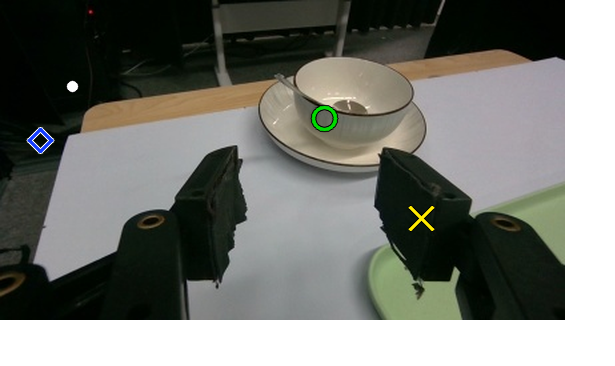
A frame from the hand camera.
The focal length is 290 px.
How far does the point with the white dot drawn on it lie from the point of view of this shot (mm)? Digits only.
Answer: 1234
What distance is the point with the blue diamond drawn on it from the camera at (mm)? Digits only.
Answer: 1078
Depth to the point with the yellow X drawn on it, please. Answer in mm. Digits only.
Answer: 78
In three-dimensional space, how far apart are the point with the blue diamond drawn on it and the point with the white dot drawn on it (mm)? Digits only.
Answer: 291
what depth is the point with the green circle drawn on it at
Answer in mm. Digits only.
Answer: 254
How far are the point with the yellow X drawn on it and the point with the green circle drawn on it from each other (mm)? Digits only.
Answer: 183
